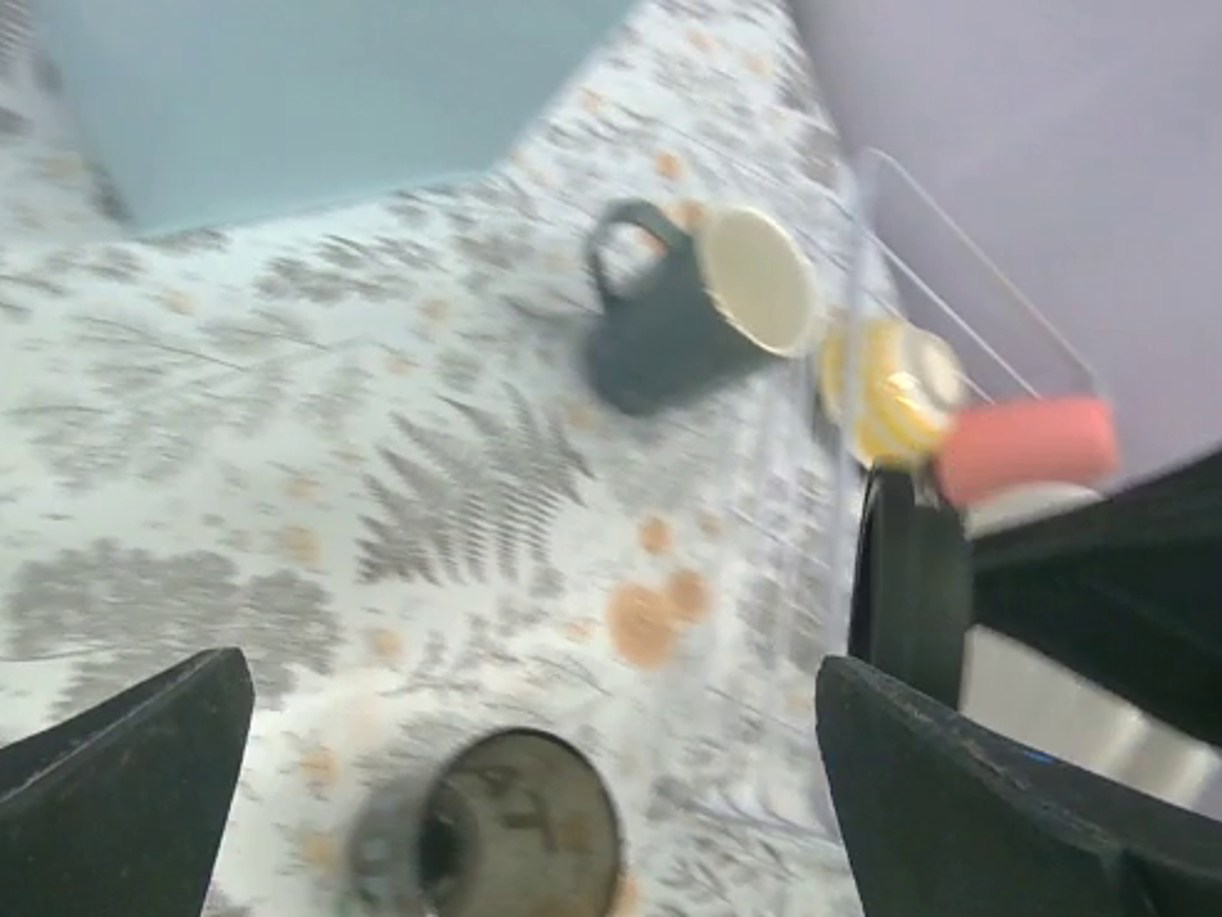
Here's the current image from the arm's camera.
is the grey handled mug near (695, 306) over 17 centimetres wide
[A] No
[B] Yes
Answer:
[A]
